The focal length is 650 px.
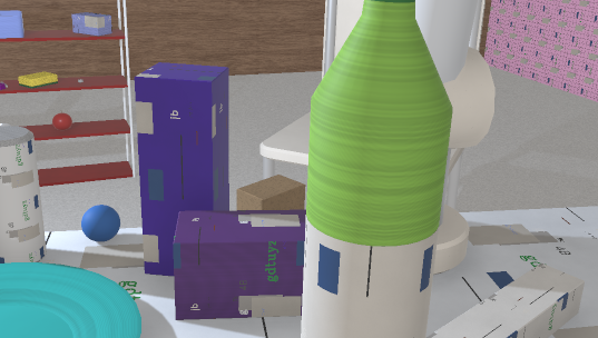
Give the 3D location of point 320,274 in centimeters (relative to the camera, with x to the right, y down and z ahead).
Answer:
(1.3, 6.7, 41.3)

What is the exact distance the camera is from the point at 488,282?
2.142ft

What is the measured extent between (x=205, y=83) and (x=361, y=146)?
0.244m

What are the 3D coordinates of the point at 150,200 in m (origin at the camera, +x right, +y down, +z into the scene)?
(-0.140, 0.030, 0.621)

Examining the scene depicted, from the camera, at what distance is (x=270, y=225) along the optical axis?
1.935 feet

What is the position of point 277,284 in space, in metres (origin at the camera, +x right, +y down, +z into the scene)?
(-0.018, 0.102, 0.575)

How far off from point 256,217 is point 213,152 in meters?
0.072

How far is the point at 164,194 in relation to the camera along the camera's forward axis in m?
0.617

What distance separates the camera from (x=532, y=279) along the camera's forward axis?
0.591 meters

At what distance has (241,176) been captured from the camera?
100.79 inches

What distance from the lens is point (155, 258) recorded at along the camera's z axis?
0.643 meters

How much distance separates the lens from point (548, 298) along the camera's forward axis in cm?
56.1

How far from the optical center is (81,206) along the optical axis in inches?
88.78

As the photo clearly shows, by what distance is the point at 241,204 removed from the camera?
70.4 cm

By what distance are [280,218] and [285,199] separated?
0.100 meters

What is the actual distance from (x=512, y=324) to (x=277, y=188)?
0.289m

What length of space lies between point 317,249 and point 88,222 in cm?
36.3
